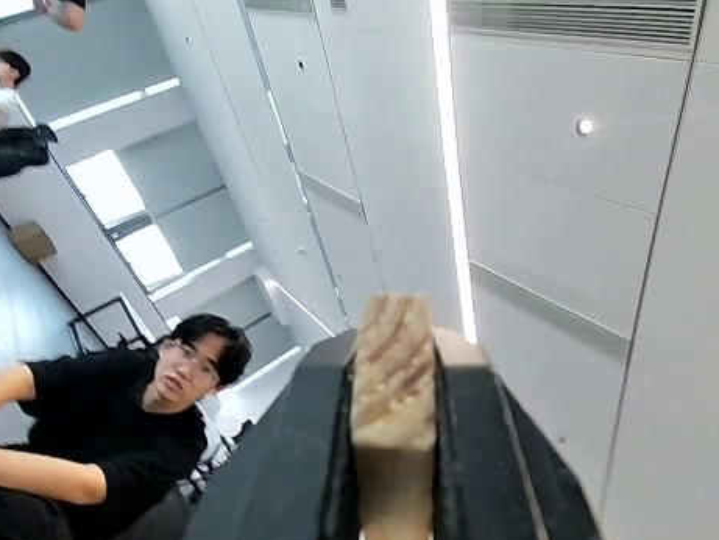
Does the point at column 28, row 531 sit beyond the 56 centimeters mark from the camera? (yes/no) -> Yes
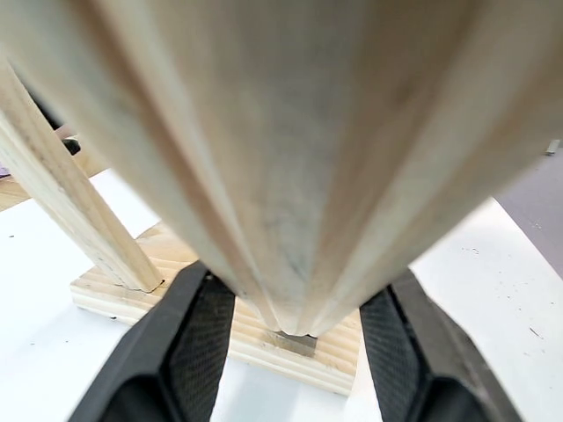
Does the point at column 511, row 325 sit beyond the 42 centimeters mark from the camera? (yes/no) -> No
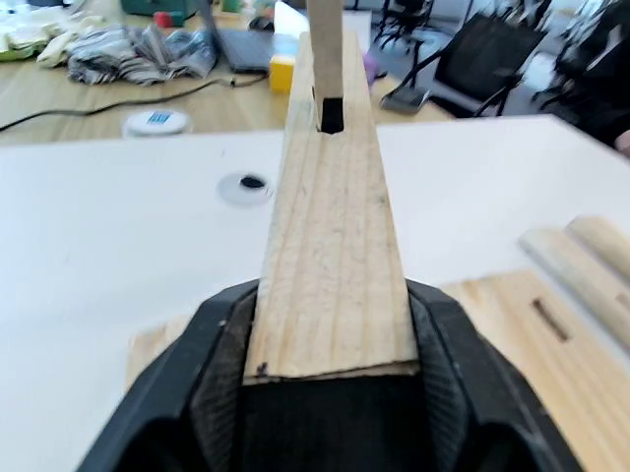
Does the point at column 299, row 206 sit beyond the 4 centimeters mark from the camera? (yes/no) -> Yes
